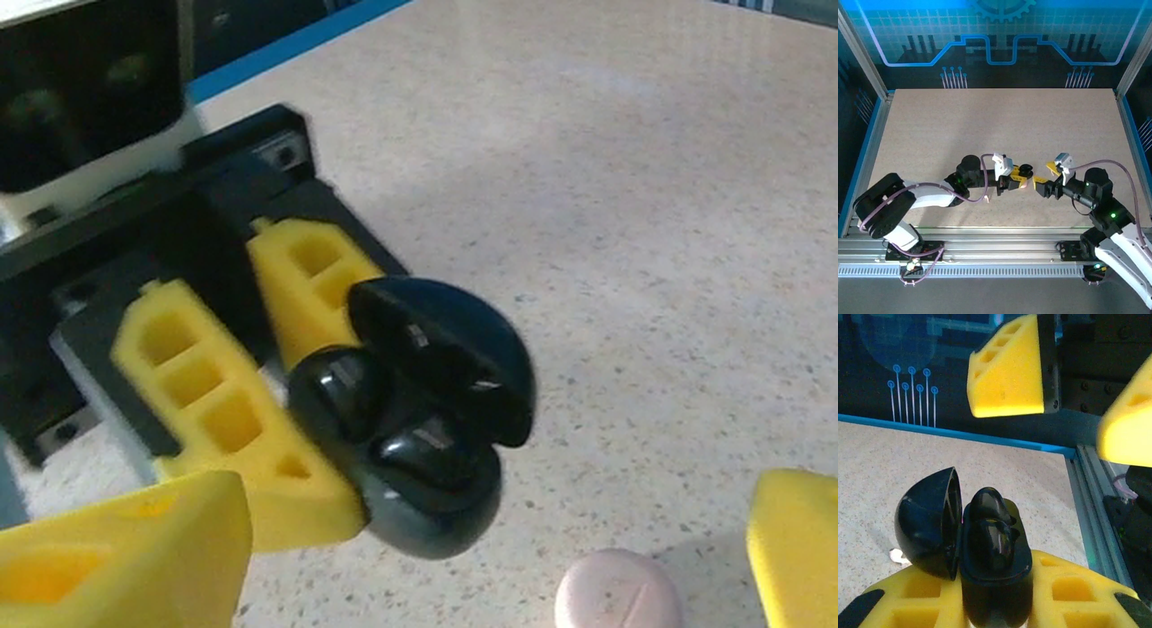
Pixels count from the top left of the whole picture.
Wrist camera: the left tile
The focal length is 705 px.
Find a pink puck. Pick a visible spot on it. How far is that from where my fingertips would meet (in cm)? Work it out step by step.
Where the fingertips would meet: pixel (498, 505), depth ~ 9.3 cm
Pink puck: pixel (620, 614), depth ~ 26.9 cm
Ahead = object depth - fingertip depth = 26.9 - 9.3 = 17.6 cm
Right of the fingertips ~ 5.0 cm
Down from the fingertips ~ 10.8 cm
Straight-line distance = sqrt(ahead**2 + right**2 + down**2) = sqrt(17.6**2 + 5.0**2 + 10.8**2) = 21.2 cm
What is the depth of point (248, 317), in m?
0.183
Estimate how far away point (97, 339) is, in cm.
13.8
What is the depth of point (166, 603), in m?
0.072
